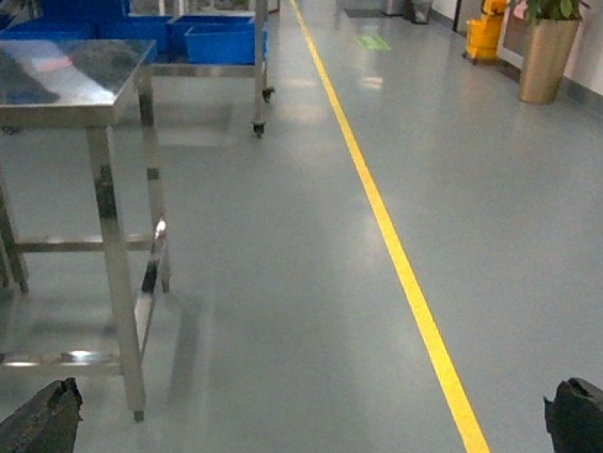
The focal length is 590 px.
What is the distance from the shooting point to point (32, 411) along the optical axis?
0.271 feet

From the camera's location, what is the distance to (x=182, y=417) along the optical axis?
1395mm

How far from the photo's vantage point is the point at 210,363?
5.200 feet

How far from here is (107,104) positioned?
3.308 feet

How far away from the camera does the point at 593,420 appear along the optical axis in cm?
9.2

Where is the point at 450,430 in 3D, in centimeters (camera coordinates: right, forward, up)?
(35.8, 140.8, -49.4)

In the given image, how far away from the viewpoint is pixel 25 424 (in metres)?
0.08

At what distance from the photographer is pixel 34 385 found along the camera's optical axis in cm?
146.6

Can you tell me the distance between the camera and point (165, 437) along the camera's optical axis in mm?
1333

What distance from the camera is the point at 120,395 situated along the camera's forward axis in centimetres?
145.2
